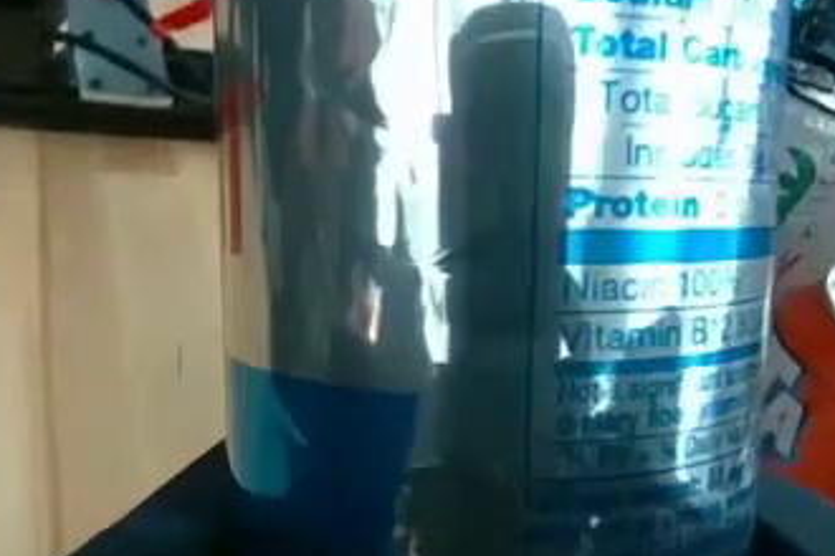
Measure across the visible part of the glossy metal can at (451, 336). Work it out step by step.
Actual size ≈ 4.9 cm
Endpoints: (226, 336), (762, 336)
Size in the image = 762 - 226 = 536 px
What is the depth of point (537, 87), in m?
0.063
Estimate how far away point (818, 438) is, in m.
0.244
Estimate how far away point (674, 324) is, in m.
0.068
